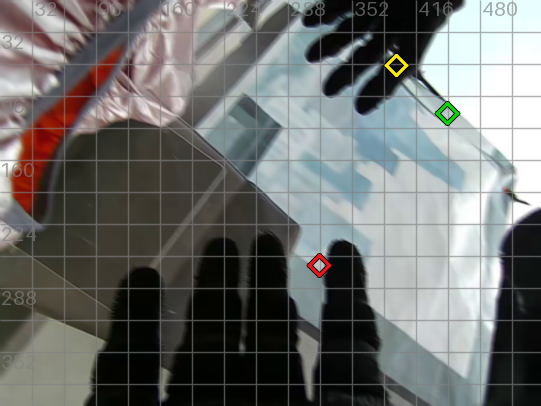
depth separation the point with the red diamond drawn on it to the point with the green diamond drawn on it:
0.309 m
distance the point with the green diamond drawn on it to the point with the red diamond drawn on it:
0.712 m
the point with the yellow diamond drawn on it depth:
0.225 m
